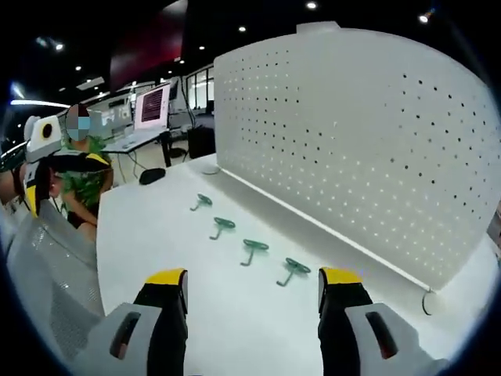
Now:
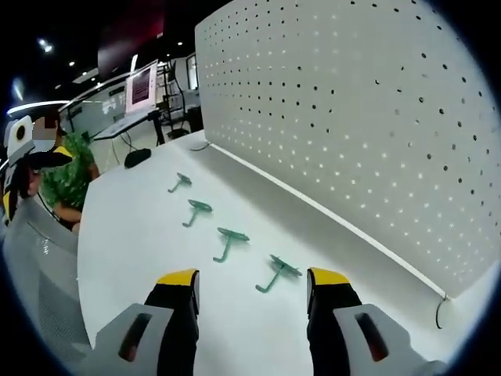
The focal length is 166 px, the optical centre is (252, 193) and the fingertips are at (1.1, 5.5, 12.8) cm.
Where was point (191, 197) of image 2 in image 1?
[214, 215]
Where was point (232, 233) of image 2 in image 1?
[257, 243]
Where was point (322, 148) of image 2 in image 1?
[323, 179]
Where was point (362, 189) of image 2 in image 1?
[359, 212]
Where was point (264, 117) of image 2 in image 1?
[275, 151]
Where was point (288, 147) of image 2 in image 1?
[295, 177]
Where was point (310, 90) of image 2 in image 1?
[314, 133]
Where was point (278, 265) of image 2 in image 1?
[291, 266]
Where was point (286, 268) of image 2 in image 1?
[299, 267]
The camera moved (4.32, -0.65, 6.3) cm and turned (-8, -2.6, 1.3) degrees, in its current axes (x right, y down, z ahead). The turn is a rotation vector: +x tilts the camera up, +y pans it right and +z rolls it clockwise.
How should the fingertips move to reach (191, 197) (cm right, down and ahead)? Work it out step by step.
Same point in image 1: (214, 215)
Lens distortion: too large to triangulate
Depth ≈ 28.7 cm
Right of the camera ≈ -11.2 cm
Down from the camera ≈ 0.6 cm
From the fingertips = (right, down, depth) - fingertips = (-11.2, 0.6, 28.7) - (1.1, 5.5, 12.8) = (-12.3, -4.9, 15.9) cm
Between the fingers? no
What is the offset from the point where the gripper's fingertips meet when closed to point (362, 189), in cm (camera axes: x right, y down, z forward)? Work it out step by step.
Same point in image 1: (359, 212)
Lens distortion: too large to triangulate
Depth ≈ 17.9 cm
Right of the camera ≈ 14.1 cm
Down from the camera ≈ -0.5 cm
From the fingertips = (right, down, depth) - fingertips = (14.1, -0.5, 17.9) - (1.1, 5.5, 12.8) = (13.0, -6.0, 5.1) cm
Between the fingers? no
